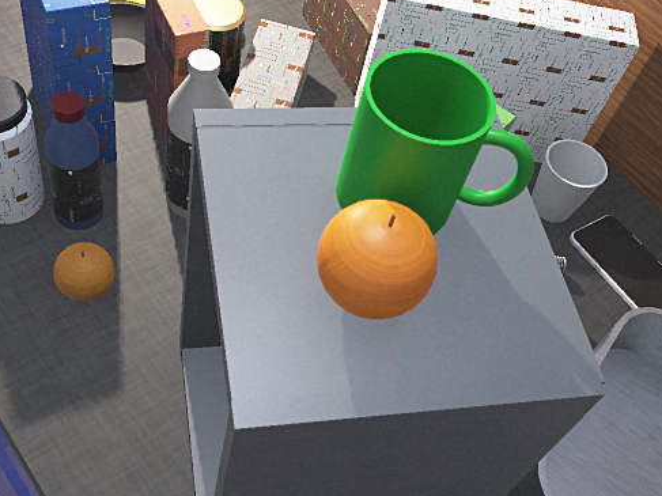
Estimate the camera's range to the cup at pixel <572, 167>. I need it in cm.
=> Roughly 103.5 cm.
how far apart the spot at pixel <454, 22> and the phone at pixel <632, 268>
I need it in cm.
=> Roughly 35.6 cm.
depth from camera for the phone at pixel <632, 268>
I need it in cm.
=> Roughly 100.6 cm.
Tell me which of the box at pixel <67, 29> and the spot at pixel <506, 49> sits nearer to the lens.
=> The box at pixel <67, 29>.
